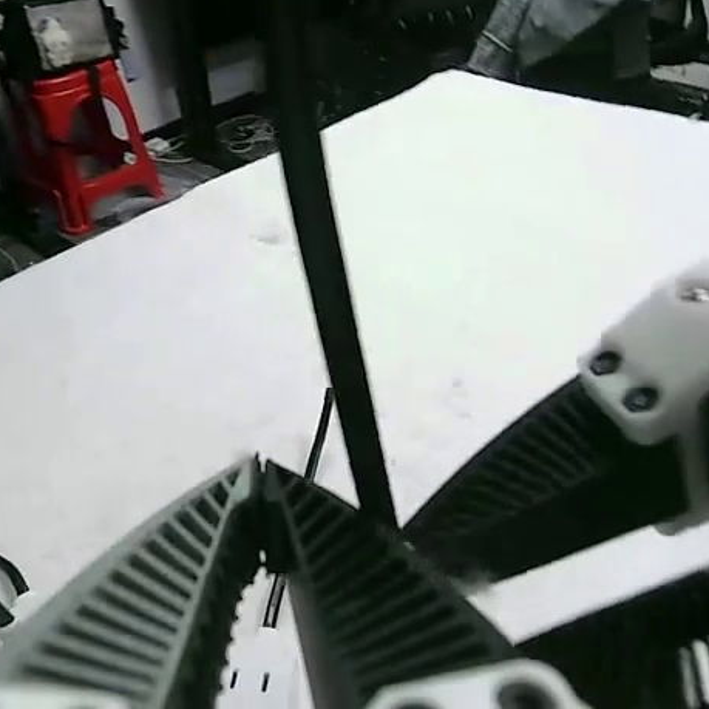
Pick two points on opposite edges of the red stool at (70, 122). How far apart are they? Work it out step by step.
Real size ≈ 28.0 cm
Endpoints: (54, 77), (99, 198)
Size in pixels = √((99 − 54)² + (198 − 77)²) = 129 px
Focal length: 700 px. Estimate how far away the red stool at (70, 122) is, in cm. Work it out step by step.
Depth = focal length × real size ÷ size in pixels = 700 × 28.0 ÷ 129 = 151.9 cm
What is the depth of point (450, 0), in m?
1.612
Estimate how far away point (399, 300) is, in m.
0.412
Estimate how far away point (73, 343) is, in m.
0.408
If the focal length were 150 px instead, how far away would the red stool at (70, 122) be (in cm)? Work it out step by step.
Depth = focal length × real size ÷ size in pixels = 150 × 28.0 ÷ 129 = 32.6 cm
